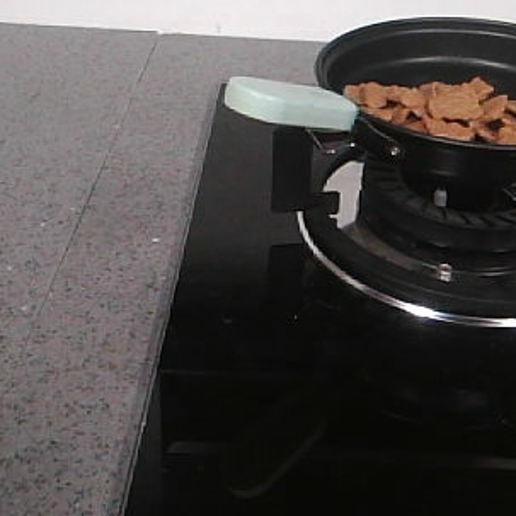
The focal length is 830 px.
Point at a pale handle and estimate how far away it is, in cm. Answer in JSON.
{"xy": [280, 103], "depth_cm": 32.6}
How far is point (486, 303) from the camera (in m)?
0.383
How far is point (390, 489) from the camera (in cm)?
30.9
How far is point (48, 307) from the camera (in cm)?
39.4
